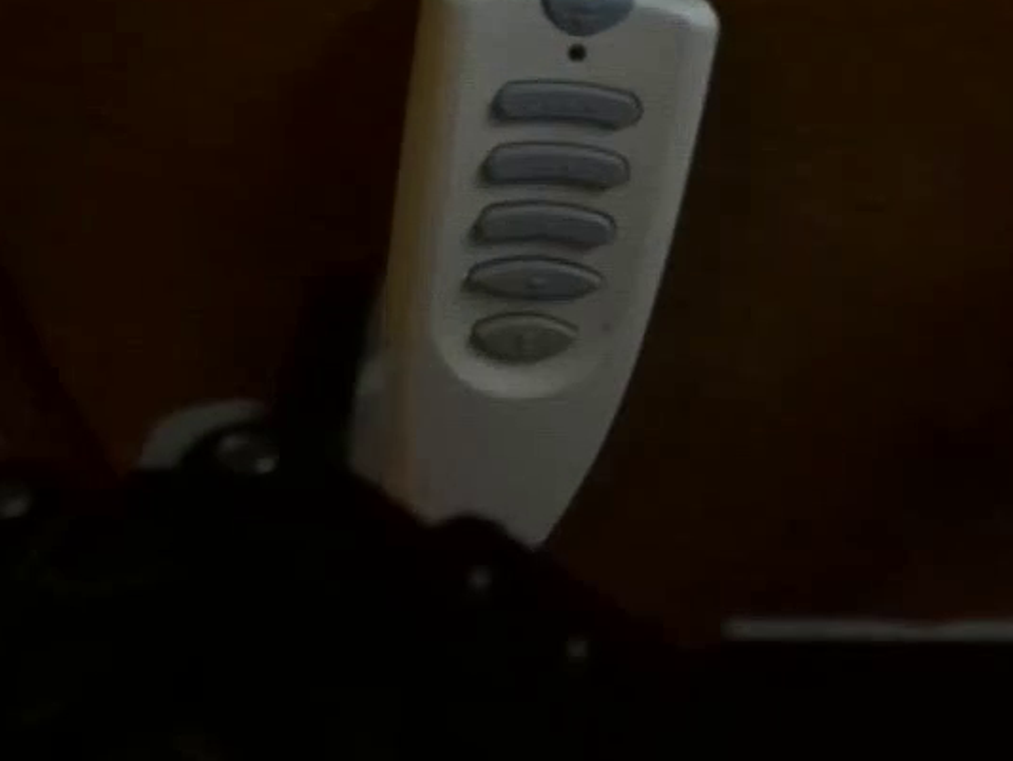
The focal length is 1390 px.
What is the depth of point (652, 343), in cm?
29.0
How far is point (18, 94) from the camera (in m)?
0.238
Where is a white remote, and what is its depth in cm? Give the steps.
Pixel: (565, 48)
Edge pixels: (394, 225), (660, 271)
Apparent size = sqrt((660 - 394)**2 + (271 - 225)**2) = 270 px
True size ~ 4.9 cm
Depth = focal length * true size / apparent size = 1390 * 4.9 / 270 = 25.2 cm
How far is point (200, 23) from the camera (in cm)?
23.8
